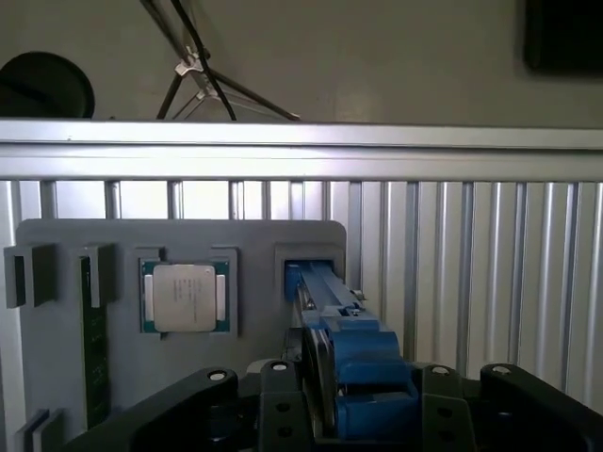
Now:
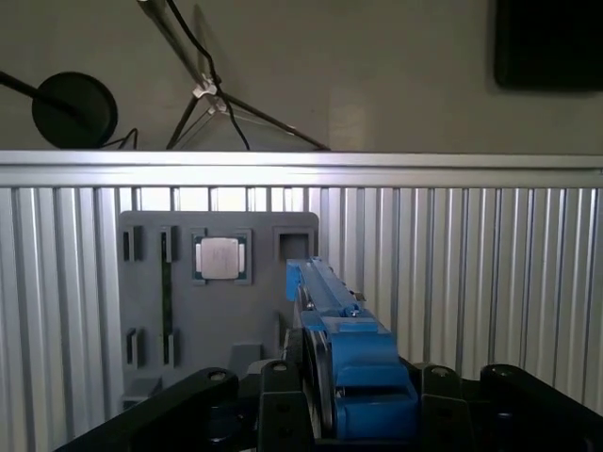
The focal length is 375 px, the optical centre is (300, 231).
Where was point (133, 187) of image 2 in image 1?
[46, 181]
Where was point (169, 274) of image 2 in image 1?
[103, 324]
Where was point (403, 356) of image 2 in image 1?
hidden
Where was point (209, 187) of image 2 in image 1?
[170, 181]
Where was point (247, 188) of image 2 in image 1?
[231, 183]
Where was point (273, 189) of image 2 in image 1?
[273, 184]
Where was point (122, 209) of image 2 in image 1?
[25, 216]
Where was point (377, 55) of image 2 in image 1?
[392, 34]
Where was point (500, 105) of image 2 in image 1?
[531, 93]
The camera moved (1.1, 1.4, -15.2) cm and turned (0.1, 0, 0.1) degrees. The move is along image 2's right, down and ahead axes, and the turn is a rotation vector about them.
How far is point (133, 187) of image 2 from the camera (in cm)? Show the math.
Match in image 1: (46, 181)
Lens distortion: small
Corrected for the turn = (46, 181) rotated by (-0.1, 0, -0.1) degrees = (46, 182)
Parallax in x = 46 - 133 = -87 px
Pixels from centre = 46 - 300 = -254 px
Depth = (focal length * move right - pixels from centre * move ahead) / parallax = (375 * 1.1 - (-254) * (-15.2)) / (-87) = (412.5 - 3860.8) / (-87) = -3448.3 / (-87) = 39.6 cm
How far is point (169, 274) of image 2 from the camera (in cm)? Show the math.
Match in image 1: (103, 324)
Lens distortion: small
Corrected for the turn = (103, 324) rotated by (-0.1, 0, -0.1) degrees = (103, 325)
Parallax in x = 103 - 169 = -66 px
Pixels from centre = 103 - 300 = -197 px
Depth = (focal length * move right - pixels from centre * move ahead) / parallax = (375 * 1.1 - (-197) * (-15.2)) / (-66) = (412.5 - 2994.4) / (-66) = -2581.9 / (-66) = 39.1 cm
